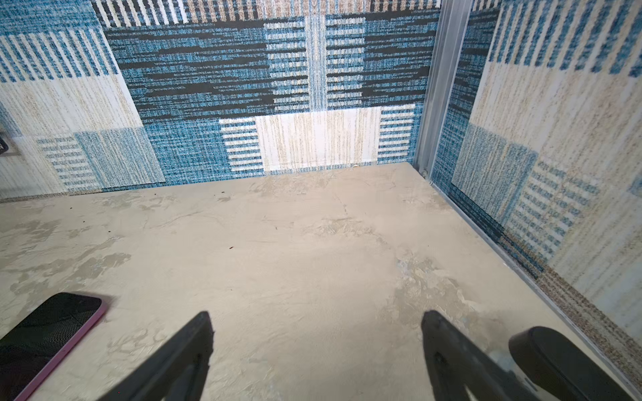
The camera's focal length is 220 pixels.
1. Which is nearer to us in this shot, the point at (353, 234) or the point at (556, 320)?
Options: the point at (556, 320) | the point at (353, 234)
the point at (556, 320)
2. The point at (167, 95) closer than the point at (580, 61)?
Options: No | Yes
No
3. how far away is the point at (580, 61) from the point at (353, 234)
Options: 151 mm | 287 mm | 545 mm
287 mm
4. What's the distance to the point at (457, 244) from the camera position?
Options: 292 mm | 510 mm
292 mm
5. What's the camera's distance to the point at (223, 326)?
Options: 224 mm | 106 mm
224 mm
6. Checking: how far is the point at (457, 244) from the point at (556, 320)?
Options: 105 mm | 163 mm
105 mm
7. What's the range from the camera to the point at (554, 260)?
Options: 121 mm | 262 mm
262 mm
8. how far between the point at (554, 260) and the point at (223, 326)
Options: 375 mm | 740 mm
375 mm
